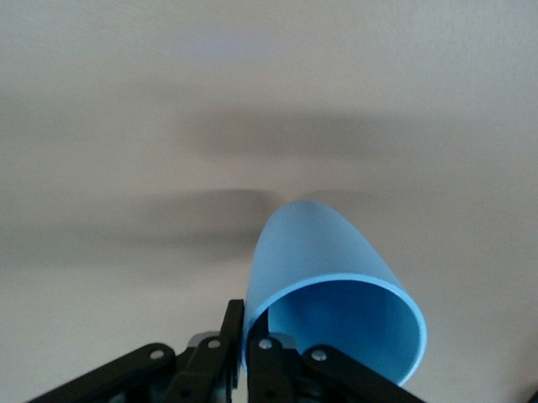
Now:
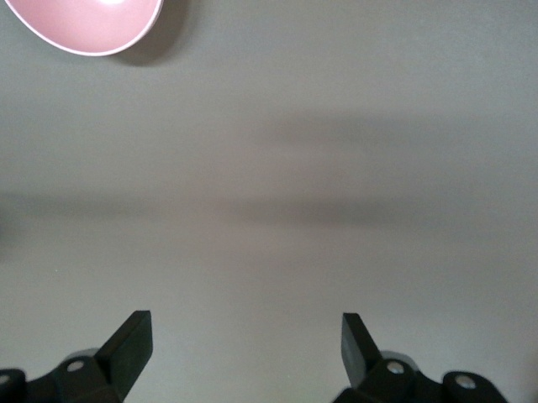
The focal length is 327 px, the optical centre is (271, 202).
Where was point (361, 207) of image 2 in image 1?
[284, 132]
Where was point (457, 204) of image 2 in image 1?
[435, 130]
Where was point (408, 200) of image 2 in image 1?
[361, 120]
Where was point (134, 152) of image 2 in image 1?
out of view
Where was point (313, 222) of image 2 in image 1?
[202, 159]
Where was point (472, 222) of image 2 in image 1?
[456, 160]
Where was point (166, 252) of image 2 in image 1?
out of view
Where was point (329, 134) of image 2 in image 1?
out of view
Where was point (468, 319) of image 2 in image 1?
[442, 307]
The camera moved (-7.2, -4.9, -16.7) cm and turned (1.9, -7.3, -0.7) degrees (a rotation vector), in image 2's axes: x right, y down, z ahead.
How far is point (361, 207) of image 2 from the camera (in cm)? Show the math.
Same point in image 1: (284, 132)
Lens distortion: small
Corrected for the turn = (284, 132) rotated by (-1.9, 7.3, 0.7) degrees = (327, 143)
Shift in y = 143 − 207 = -64 px
Pixels from centre = 143 − 202 = -59 px
Depth = (focal length × move down − pixels from centre × move ahead) ÷ shift = (327 × (-4.9) − (-59) × (-16.7)) ÷ (-64) = (-1602.3 − 985.3) ÷ (-64) = -2587.6 ÷ (-64) = 40.4 cm
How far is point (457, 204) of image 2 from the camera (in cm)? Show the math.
Same point in image 1: (435, 130)
Lens distortion: small
Corrected for the turn = (435, 130) rotated by (-1.9, 7.3, 0.7) degrees = (491, 139)
Shift in y = 139 − 204 = -65 px
Pixels from centre = 139 − 202 = -63 px
Depth = (focal length × move down − pixels from centre × move ahead) ÷ shift = (327 × (-4.9) − (-63) × (-16.7)) ÷ (-65) = (-1602.3 − 1052.1) ÷ (-65) = -2654.4 ÷ (-65) = 40.8 cm
